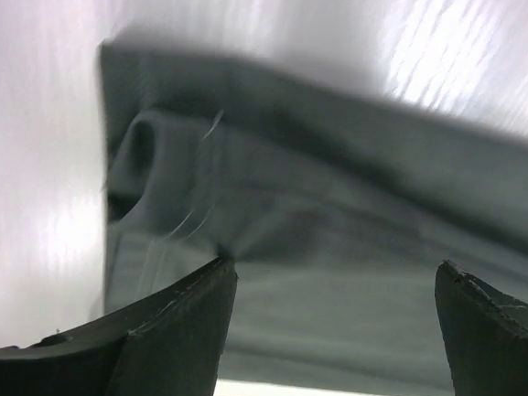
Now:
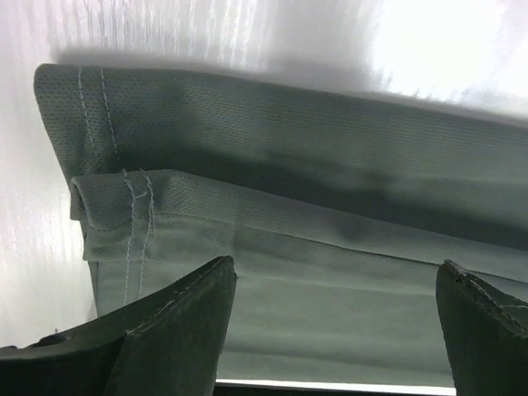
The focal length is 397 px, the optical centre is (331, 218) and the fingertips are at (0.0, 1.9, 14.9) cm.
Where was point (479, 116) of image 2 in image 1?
[481, 131]
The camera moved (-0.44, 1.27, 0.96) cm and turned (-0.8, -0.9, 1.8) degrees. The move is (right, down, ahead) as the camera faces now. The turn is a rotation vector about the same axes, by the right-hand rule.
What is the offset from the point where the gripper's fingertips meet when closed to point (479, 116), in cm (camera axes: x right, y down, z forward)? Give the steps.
Match in image 1: (481, 131)
Lens distortion: small
Without the rotation = (481, 131) rotated by (0.8, 0.9, -1.8) degrees = (486, 120)
Shift in x = 486 - 479 = 7 px, too small to triangulate
Depth: about 15.7 cm
Right of the camera = (x - centre x) * depth / focal length = (479 - 331) * 15.7 / 397 = 5.9 cm
Down from the camera = (y - centre y) * depth / focal length = (116 - 218) * 15.7 / 397 = -4.0 cm
Offset = (right, down, depth) - fingertips = (5.9, -4.0, 15.7) - (0.0, 1.9, 14.9) = (5.9, -5.9, 0.8) cm
Between the fingers? no
